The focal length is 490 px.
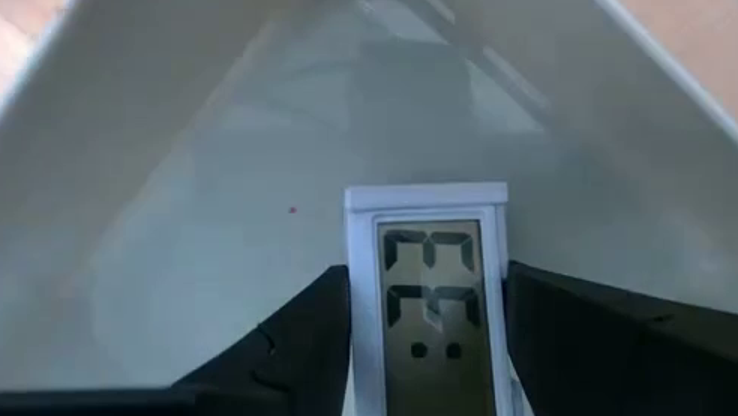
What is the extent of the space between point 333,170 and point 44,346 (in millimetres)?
97

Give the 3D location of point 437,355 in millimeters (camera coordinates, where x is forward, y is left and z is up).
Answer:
(96, -14, -29)

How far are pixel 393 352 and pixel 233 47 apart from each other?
0.08 m

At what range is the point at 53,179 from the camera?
129 mm

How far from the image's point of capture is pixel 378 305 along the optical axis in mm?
97

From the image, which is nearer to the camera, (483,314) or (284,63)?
(483,314)

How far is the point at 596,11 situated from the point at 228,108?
90mm

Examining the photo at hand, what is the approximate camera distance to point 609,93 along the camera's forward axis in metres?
0.12

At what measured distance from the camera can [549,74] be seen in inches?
4.50

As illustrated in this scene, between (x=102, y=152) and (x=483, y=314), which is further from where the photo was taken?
(x=102, y=152)

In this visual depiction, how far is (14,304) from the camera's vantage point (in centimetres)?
13.9

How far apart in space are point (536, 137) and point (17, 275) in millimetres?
143

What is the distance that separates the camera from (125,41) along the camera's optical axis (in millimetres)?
120

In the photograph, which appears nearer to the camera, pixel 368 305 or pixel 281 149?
pixel 368 305

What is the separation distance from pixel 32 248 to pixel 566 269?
5.61 inches

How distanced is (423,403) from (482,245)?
33 millimetres

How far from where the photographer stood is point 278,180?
12.4cm

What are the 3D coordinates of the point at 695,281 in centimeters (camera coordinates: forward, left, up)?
(12.3, -8.5, -1.9)

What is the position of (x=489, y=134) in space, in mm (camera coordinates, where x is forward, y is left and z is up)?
(118, -29, 18)

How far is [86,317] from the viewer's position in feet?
0.45

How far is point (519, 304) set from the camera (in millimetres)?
91
